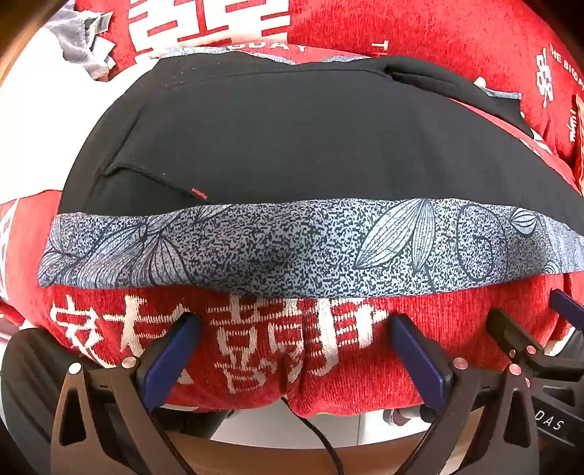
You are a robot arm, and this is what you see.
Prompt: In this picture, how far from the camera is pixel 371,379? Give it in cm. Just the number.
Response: 9.9

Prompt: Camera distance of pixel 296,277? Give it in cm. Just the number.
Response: 10.0

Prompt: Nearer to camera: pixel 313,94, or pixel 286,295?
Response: pixel 286,295

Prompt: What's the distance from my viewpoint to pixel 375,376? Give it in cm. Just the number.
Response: 9.9

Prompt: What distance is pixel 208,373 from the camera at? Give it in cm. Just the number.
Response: 9.7

